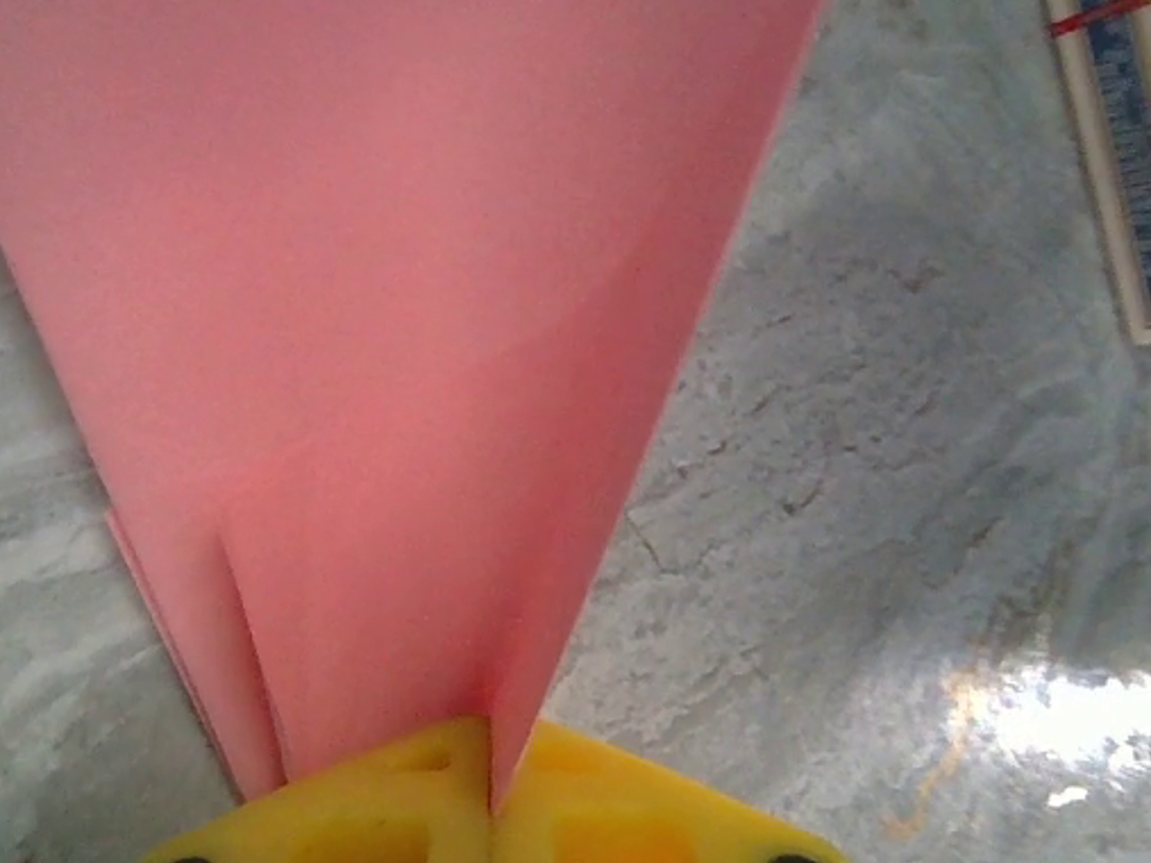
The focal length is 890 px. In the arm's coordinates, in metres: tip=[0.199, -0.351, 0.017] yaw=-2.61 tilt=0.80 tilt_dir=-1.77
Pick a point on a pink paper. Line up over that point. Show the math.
Pink paper: at (362, 176)
Spot straight below the gripper: (466, 761)
Offset right in the picture ~ -0.016 m
Offset up in the picture ~ 0.059 m
Picture right, in the arm's axes = (cos(yaw), sin(yaw)) = (cos(-2.61), sin(-2.61)) = (-0.862, -0.507)
Picture up, in the arm's axes = (-sin(yaw), cos(yaw)) = (0.507, -0.862)
Move = offset right * picture right + offset up * picture up = -0.016 * (-0.862, -0.507) + 0.059 * (0.507, -0.862) = (0.044, -0.043) m
New position = tip + move = (0.199, -0.351) + (0.044, -0.043) = (0.243, -0.394) m
Length of the move = sqrt(0.044**2 + (-0.043)**2) = 0.062 m
Lined up before moving (within 0.02 m)? 0.062 >= 0.02, so no
